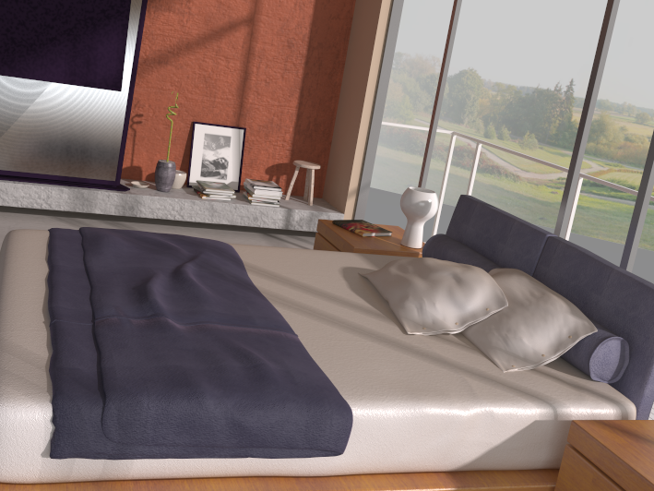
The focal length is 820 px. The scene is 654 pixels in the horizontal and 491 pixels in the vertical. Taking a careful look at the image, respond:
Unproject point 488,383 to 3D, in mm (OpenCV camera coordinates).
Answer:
(572, 488, 2934)

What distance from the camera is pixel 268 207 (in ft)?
21.8

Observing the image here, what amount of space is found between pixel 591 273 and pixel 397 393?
1.21m

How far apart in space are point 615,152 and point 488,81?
3934mm

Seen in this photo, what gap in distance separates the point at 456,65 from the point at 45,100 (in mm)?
18431

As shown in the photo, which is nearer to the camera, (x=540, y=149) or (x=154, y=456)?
(x=154, y=456)

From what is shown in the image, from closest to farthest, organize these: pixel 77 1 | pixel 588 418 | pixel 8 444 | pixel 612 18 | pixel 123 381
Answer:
pixel 8 444, pixel 123 381, pixel 588 418, pixel 612 18, pixel 77 1

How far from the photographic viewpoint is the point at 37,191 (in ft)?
19.7

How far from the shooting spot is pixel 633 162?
71.9 ft

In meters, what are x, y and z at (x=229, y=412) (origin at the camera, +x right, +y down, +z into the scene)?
(-0.28, 0.48, 2.40)

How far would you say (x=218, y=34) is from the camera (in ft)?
22.0

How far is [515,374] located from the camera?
306cm

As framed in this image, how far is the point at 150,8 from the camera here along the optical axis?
6.46 m

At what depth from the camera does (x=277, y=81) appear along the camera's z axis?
6.97 m

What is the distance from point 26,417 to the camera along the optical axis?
88.2 inches

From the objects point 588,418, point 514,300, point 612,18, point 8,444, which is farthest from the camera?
point 612,18

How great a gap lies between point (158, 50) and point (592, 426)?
4953mm

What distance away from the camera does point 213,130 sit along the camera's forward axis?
689cm

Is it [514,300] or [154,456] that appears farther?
[514,300]

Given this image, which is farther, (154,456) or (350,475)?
(350,475)

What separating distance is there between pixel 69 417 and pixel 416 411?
108 cm

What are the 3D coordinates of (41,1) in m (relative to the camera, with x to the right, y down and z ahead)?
(-2.07, -1.76, 5.81)

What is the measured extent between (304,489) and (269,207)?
4270 mm
